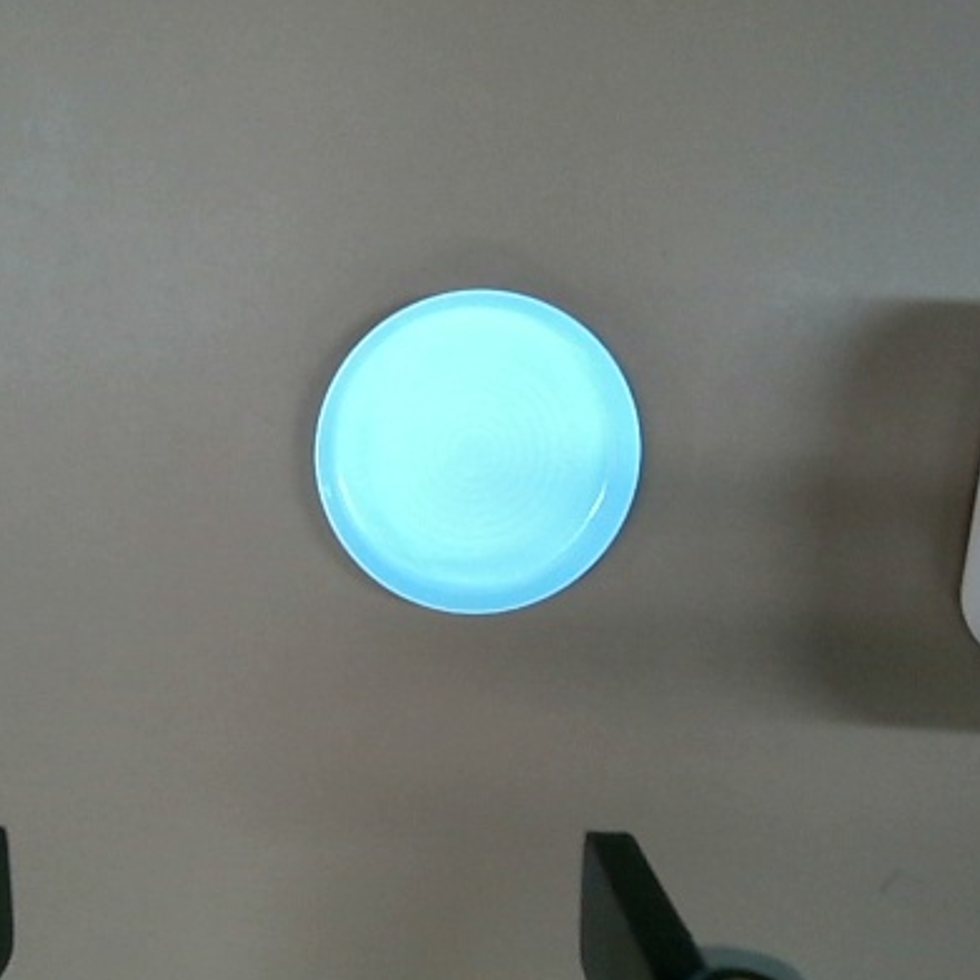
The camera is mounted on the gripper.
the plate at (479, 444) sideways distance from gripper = right 0.08 m
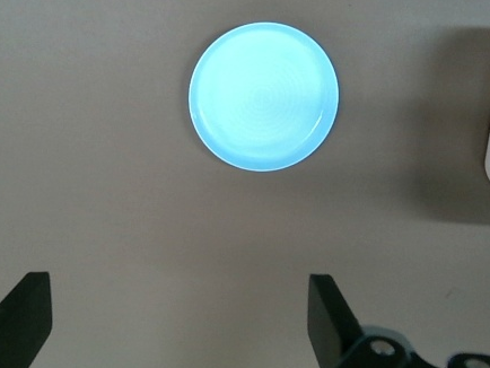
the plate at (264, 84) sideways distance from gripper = right 0.08 m
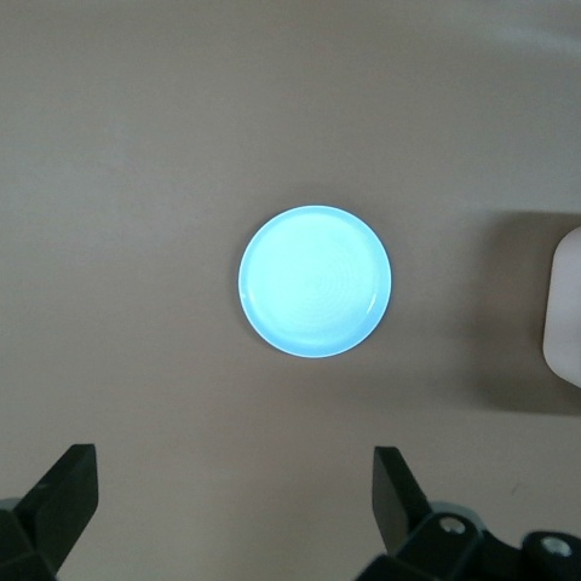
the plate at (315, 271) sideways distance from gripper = right 0.07 m
